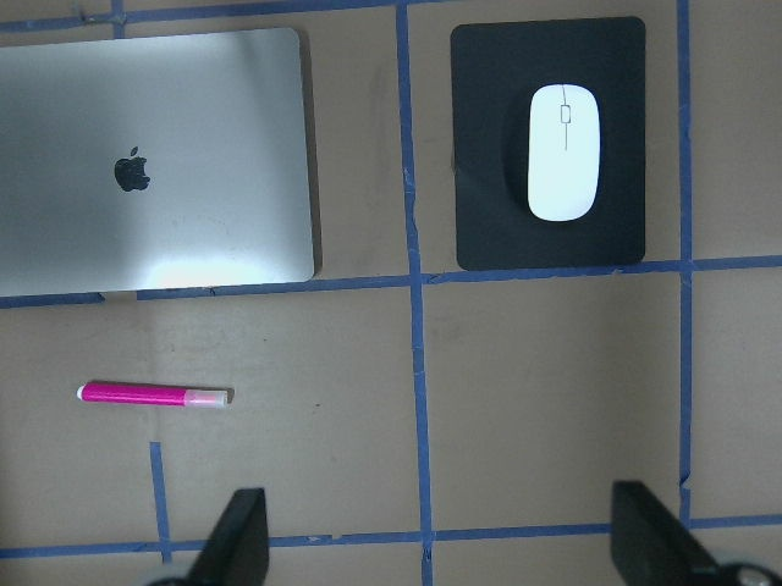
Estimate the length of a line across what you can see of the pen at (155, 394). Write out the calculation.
Physical size ≈ 13.9 cm
Edges: (77, 390), (231, 398)
Size in the image = √((231 - 77)² + (398 - 390)²) = 154 px
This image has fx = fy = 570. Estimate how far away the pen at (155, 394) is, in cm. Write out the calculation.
Distance = focal length × physical size / size in the image = 570 × 13.9 / 154 = 51.4 cm
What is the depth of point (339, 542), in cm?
53.5
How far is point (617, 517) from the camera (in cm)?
14.1
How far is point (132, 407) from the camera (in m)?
0.525
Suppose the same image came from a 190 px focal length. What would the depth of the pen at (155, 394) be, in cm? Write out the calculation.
Distance = focal length × physical size / size in the image = 190 × 13.9 / 154 = 17.1 cm
